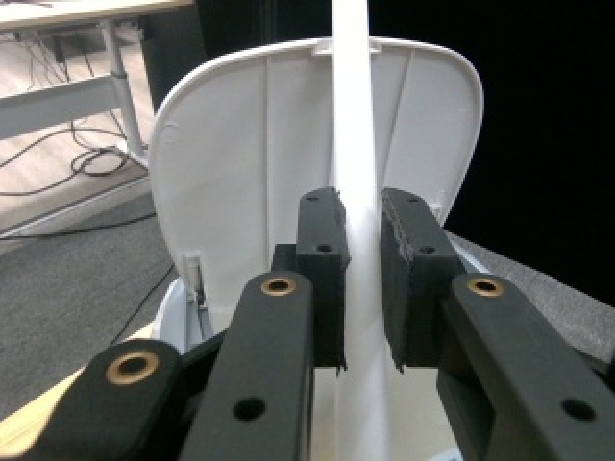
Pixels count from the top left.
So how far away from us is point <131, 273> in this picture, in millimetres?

1401

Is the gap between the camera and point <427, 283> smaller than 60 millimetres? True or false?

False

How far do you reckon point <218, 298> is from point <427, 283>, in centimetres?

16.6

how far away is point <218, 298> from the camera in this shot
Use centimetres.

22.8

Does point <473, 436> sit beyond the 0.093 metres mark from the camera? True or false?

False

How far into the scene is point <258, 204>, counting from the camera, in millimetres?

205

